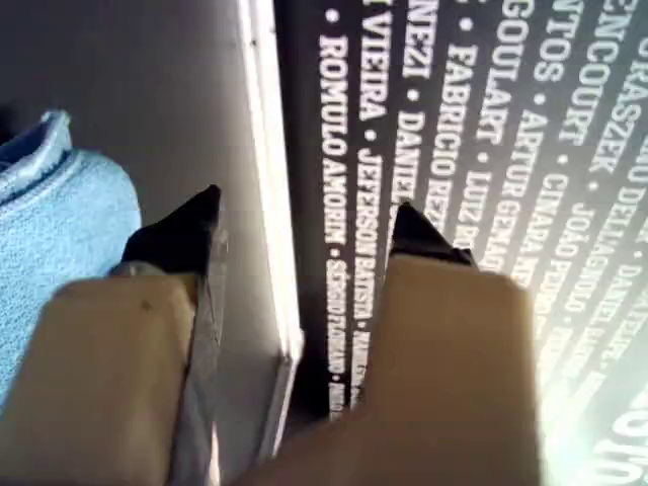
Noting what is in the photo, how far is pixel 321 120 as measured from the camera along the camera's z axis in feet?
2.025

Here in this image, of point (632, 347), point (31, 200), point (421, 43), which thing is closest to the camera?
point (31, 200)

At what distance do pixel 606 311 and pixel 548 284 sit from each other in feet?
0.334

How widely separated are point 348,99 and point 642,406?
757 millimetres

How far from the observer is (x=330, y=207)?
71.2 cm

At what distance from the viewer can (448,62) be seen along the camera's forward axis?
541mm

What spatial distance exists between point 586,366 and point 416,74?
586 mm

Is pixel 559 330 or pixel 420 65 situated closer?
pixel 420 65

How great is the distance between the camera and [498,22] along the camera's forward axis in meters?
0.505

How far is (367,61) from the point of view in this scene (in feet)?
1.820

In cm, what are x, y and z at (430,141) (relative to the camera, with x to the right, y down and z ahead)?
(15.1, -12.5, 61.1)

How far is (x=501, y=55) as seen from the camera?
0.526m

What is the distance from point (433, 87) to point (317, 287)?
376 millimetres

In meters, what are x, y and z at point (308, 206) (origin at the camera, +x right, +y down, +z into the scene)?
(0.014, -0.060, 0.717)

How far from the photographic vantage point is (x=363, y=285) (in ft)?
2.675

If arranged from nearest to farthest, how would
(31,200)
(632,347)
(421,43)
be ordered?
(31,200) < (421,43) < (632,347)

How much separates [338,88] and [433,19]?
12.1cm

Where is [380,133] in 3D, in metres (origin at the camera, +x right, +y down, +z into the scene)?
(0.094, -0.135, 0.615)

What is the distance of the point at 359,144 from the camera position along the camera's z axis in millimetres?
631

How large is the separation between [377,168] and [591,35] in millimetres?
257

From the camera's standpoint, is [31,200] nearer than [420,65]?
Yes

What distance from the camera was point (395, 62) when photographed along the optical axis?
1.806ft

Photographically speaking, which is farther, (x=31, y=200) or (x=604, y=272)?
(x=604, y=272)
